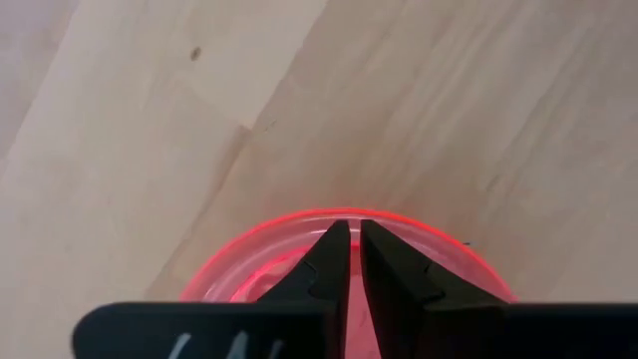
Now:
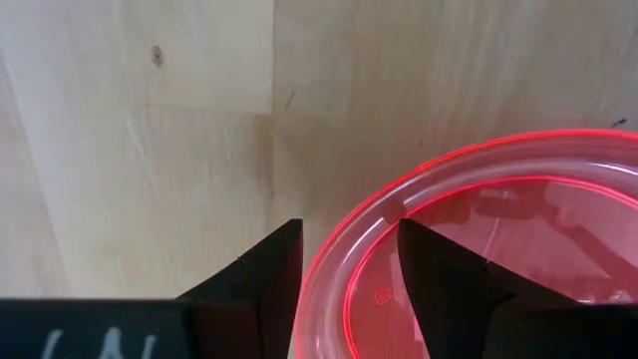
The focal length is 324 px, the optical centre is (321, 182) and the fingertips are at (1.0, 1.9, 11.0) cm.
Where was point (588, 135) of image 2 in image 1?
[446, 239]
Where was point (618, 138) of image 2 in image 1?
[462, 250]
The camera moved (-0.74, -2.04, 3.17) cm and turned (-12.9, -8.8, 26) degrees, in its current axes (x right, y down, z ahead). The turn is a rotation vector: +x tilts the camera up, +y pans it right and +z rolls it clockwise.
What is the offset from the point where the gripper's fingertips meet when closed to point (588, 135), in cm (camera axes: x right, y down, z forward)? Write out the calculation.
Match in image 1: (446, 239)
Lens distortion: small
Corrected for the turn = (446, 239) rotated by (12.9, 8.8, -26) degrees = (504, 92)
Shift in x = 504 − 588 = -84 px
Pixels from centre = 504 − 321 = 183 px
Depth = (focal length × move right − pixels from centre × move ahead) / shift = (324 × (-0.74) − 183 × 3.17) / (-84) = (-239.76 − 580.11) / (-84) = -819.87 / (-84) = 9.8 cm
Right of the camera ≈ 8.2 cm
Down from the camera ≈ -1.5 cm
Offset = (right, down, depth) − fingertips = (8.2, -1.5, 9.8) − (1.0, 1.9, 11.0) = (7.2, -3.4, -1.2) cm
Between the fingers? no
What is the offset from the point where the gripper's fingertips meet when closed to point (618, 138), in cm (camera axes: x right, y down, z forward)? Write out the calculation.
Match in image 1: (462, 250)
Lens distortion: small
Corrected for the turn = (462, 250) rotated by (12.9, 8.8, -26) degrees = (525, 95)
Shift in x = 525 − 618 = -93 px
Pixels from centre = 525 − 321 = 204 px
Depth = (focal length × move right − pixels from centre × move ahead) / shift = (324 × (-0.74) − 204 × 3.17) / (-93) = (-239.76 − 646.68) / (-93) = -886.44 / (-93) = 9.5 cm
Right of the camera ≈ 8.9 cm
Down from the camera ≈ -1.3 cm
Offset = (right, down, depth) − fingertips = (8.9, -1.3, 9.5) − (1.0, 1.9, 11.0) = (7.9, -3.2, -1.5) cm
Between the fingers? no
